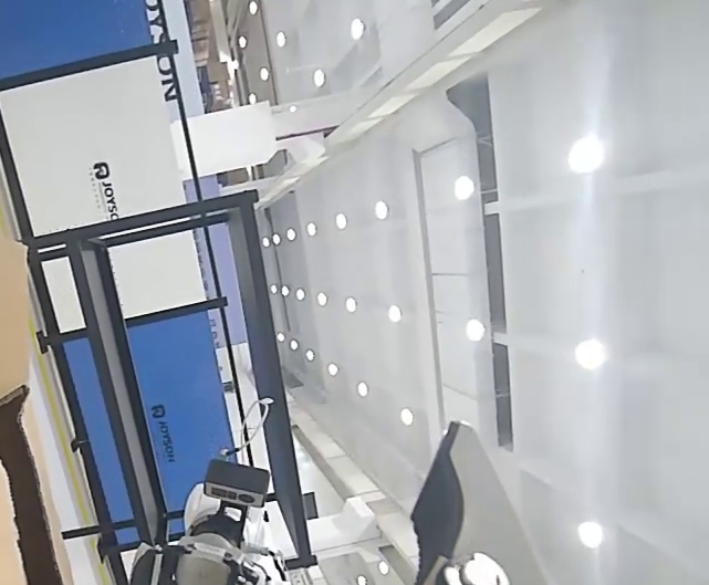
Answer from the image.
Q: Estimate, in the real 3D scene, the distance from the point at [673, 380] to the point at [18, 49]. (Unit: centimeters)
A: It's about 510.0 centimeters.
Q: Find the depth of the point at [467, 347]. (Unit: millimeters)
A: I'd say 5997 millimeters.
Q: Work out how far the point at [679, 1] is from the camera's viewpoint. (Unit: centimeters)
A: That's 475.9 centimeters.
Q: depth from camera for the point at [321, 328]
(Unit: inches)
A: Approximately 289.7 inches.
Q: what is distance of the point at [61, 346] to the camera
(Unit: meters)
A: That's 2.857 meters.
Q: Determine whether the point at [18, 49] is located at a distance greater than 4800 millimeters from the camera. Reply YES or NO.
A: NO.
